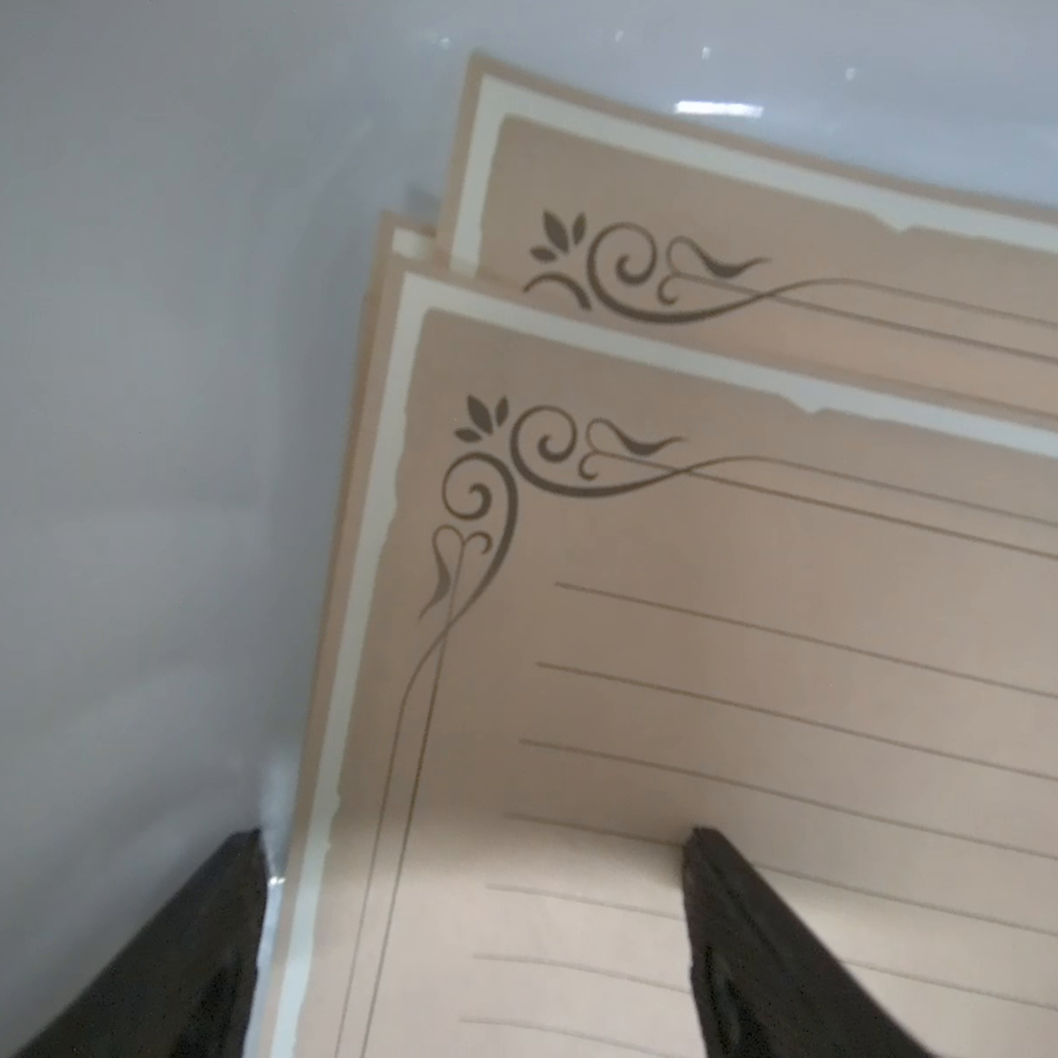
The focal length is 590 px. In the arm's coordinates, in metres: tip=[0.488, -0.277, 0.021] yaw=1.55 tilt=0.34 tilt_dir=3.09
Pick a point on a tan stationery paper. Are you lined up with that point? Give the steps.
Tan stationery paper: pixel (673, 229)
Spot straight below the gripper: (472, 861)
Gap right in the image ≈ 0.027 m
Gap up in the image ≈ 0.089 m
Image right, in the arm's axes = (cos(yaw), sin(yaw)) = (cos(1.55), sin(1.55)) = (0.021, 1.000)
Image up, in the arm's axes = (-sin(yaw), cos(yaw)) = (-1.000, 0.021)
Move = gap right * image right + gap up * image up = 0.027 * (0.021, 1.000) + 0.089 * (-1.000, 0.021) = (-0.088, 0.029) m
Target = tip + move = (0.488, -0.277) + (-0.088, 0.029) = (0.400, -0.248) m
Distance to move = sqrt((-0.088)^2 + 0.029^2) = 0.093 m
Lined up (within 0.02 m)? 0.093 >= 0.02, so no
